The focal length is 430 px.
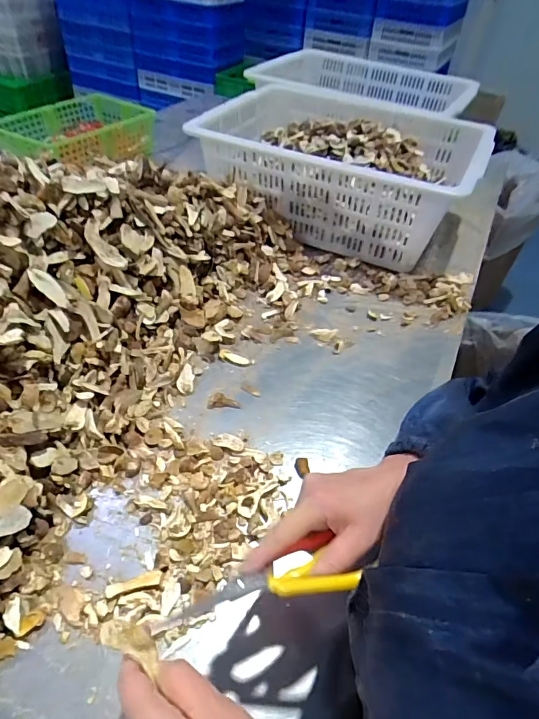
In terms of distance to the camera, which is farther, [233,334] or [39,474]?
[233,334]

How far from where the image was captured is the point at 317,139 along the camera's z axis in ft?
2.79

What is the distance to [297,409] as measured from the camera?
1.974 feet

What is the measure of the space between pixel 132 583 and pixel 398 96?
1467 mm

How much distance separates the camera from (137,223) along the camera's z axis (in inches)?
25.93

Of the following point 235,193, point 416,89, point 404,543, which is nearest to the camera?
point 404,543

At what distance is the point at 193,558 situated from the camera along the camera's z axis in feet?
1.43

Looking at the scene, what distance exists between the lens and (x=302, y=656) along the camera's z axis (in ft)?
1.27

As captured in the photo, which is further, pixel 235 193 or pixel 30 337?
pixel 235 193

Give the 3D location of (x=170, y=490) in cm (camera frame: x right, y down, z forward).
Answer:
(-11.4, 15.1, 49.1)

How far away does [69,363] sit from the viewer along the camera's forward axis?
0.55 metres

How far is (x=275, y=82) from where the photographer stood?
1126 mm

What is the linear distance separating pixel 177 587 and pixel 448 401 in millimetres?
315

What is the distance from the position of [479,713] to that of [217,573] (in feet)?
0.95

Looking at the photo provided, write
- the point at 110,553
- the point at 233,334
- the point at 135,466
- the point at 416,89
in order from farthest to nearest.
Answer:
the point at 416,89
the point at 233,334
the point at 135,466
the point at 110,553

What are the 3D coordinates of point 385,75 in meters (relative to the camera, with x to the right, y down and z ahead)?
(0.351, -0.858, 1.361)

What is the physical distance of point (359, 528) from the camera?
320 millimetres

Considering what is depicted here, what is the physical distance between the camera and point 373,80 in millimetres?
1384

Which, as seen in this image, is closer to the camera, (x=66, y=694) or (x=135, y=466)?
(x=66, y=694)

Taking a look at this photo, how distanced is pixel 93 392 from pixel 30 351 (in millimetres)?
88

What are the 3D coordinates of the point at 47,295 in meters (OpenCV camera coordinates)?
(-0.279, -0.080, 0.542)

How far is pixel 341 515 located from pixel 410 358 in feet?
1.42

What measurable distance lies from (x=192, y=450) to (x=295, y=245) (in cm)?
49.7
